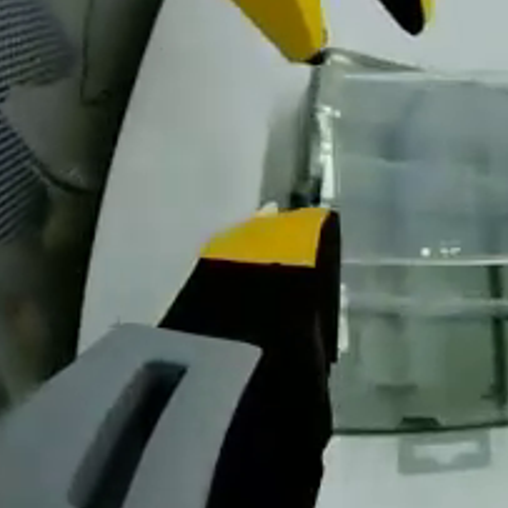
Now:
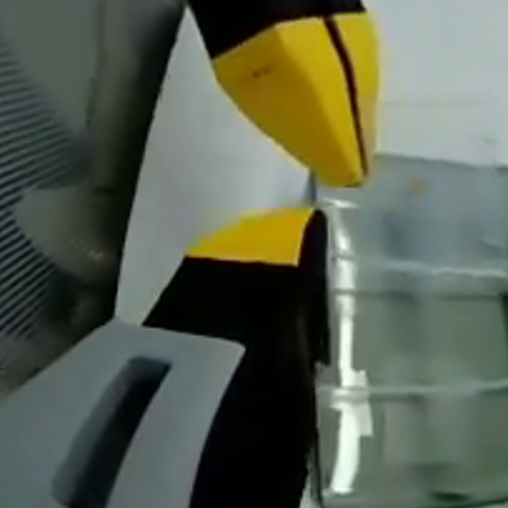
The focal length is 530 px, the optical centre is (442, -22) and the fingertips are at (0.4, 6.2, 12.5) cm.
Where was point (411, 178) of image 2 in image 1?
[409, 90]
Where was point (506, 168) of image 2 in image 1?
[501, 90]
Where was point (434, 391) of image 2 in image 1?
[411, 306]
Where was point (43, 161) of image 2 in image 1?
[34, 61]
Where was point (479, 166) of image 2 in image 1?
[477, 84]
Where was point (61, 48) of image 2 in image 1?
out of view
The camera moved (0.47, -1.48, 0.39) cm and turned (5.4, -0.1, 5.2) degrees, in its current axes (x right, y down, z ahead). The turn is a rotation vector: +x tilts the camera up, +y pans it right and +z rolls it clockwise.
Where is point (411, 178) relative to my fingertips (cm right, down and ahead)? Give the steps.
Match in image 1: (409, 90)
Lens distortion: too large to triangulate
Depth ≈ 23.4 cm
Right of the camera ≈ -1.4 cm
Down from the camera ≈ 9.3 cm
Offset = (right, down, depth) - fingertips = (-1.4, 9.3, 23.4) - (0.4, 6.2, 12.5) = (-1.8, 3.1, 10.9) cm
Is that point where the fingertips would close? no
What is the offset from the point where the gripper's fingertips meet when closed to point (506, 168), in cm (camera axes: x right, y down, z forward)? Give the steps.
Match in image 1: (501, 90)
Lens distortion: too large to triangulate
Depth ≈ 24.6 cm
Right of the camera ≈ 3.1 cm
Down from the camera ≈ 9.3 cm
Offset = (right, down, depth) - fingertips = (3.1, 9.3, 24.6) - (0.4, 6.2, 12.5) = (2.7, 3.1, 12.1) cm
Is that point where the fingertips would close? no
